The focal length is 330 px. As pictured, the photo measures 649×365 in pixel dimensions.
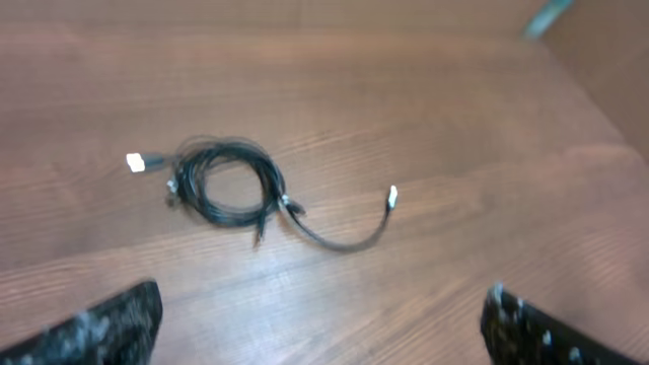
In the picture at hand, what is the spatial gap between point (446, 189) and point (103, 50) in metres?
0.573

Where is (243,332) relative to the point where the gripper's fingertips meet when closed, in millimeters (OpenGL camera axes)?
(-90, -131, -269)

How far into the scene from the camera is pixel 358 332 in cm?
40.0

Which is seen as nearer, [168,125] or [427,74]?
[168,125]

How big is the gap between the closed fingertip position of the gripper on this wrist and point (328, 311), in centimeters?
32.9

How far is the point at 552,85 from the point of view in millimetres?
819

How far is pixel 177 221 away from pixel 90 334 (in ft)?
1.169

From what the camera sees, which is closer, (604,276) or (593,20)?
(604,276)

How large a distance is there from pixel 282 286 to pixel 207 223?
0.121 metres

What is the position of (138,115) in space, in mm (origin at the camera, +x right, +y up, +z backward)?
(-257, 94, -449)

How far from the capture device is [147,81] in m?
0.478

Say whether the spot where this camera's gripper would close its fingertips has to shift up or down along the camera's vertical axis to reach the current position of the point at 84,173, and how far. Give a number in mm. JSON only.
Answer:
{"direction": "up", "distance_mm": 45}

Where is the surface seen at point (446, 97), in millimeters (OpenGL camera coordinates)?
(246, 174, -668)

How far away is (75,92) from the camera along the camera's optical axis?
1.434 ft

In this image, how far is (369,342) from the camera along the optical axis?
15.70 inches

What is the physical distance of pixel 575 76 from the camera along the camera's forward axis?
885mm

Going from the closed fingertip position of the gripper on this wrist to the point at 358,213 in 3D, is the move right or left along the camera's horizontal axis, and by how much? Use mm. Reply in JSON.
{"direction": "right", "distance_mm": 48}

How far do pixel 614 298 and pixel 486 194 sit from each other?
0.269 m

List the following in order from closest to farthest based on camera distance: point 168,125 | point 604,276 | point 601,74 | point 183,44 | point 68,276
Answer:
point 68,276
point 168,125
point 183,44
point 604,276
point 601,74

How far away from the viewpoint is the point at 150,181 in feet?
1.350

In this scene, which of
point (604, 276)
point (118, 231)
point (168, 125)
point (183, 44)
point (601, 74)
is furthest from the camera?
point (601, 74)

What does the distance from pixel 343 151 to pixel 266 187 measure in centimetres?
14.2

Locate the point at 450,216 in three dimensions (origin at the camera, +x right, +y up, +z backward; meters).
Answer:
(0.200, -0.053, -0.526)

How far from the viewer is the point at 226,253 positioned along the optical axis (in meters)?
0.398

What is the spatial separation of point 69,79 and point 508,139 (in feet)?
2.472

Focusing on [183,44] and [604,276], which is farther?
[604,276]

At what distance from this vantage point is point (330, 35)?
64.9cm
